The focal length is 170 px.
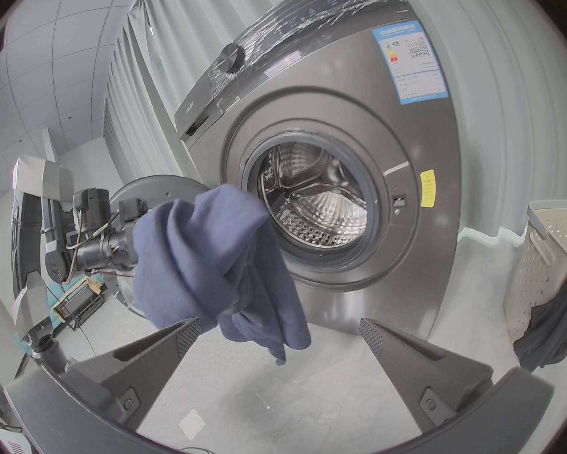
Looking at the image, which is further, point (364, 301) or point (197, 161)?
point (197, 161)

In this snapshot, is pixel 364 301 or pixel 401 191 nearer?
pixel 401 191

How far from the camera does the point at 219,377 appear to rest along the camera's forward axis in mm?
488

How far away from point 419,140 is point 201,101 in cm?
42.9

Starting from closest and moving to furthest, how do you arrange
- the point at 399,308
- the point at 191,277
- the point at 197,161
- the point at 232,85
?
1. the point at 191,277
2. the point at 232,85
3. the point at 399,308
4. the point at 197,161

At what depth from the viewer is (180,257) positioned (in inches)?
5.27

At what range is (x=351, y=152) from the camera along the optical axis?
251 millimetres

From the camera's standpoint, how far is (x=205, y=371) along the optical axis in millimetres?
522

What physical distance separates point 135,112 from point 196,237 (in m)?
1.914

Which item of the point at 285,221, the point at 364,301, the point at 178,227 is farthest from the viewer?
the point at 285,221

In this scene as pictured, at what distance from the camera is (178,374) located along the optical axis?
20.29 inches

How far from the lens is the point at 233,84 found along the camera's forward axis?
0.870 feet

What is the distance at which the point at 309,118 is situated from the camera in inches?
10.18

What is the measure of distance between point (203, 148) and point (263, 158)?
181 millimetres

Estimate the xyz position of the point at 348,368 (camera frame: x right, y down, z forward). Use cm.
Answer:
(20.2, 42.5, 40.8)

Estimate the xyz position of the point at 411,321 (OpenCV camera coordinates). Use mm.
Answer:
(322, 231, 336)

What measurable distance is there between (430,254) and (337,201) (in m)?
0.402

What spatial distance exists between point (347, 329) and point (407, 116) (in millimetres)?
572

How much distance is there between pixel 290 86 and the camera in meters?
0.233

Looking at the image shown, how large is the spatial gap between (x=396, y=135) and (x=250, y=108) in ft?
0.845

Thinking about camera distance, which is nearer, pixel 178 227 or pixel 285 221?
pixel 178 227

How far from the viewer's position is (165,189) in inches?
14.58

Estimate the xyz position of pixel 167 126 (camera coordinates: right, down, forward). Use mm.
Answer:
(-916, -818, 1090)
